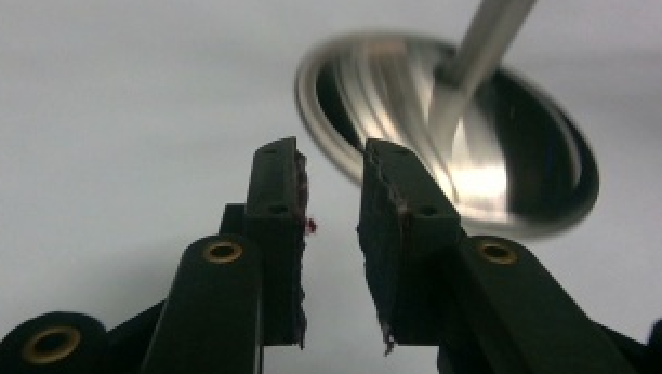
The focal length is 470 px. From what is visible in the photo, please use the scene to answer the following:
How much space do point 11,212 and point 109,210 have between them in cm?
2.8

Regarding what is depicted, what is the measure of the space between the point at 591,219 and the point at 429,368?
4.39 inches

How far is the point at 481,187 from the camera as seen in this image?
196 millimetres

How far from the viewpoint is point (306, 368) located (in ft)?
0.430

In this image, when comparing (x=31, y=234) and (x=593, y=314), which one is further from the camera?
(x=593, y=314)

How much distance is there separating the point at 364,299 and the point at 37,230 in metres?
0.103

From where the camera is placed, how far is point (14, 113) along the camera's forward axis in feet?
0.534

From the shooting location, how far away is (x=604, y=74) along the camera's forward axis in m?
0.312

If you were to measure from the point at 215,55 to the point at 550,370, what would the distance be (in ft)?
0.661

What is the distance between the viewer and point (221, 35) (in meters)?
0.232

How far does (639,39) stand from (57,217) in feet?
1.345

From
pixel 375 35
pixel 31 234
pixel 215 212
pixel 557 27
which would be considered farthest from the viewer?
pixel 557 27

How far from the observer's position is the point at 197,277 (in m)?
0.066

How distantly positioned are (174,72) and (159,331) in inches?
6.68

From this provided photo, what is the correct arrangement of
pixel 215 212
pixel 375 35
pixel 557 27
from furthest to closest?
pixel 557 27
pixel 375 35
pixel 215 212

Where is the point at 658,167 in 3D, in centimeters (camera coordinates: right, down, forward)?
(16.3, -1.0, 25.0)

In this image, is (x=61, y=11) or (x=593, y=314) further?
(x=61, y=11)

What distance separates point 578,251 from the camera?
0.630ft

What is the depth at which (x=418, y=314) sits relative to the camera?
0.084 m

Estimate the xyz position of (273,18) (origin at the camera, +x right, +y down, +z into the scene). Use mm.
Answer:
(-33, -95, 258)

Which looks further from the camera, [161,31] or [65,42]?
[161,31]

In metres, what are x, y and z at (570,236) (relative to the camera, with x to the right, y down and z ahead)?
(0.095, 0.020, 0.197)

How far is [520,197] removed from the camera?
0.198m
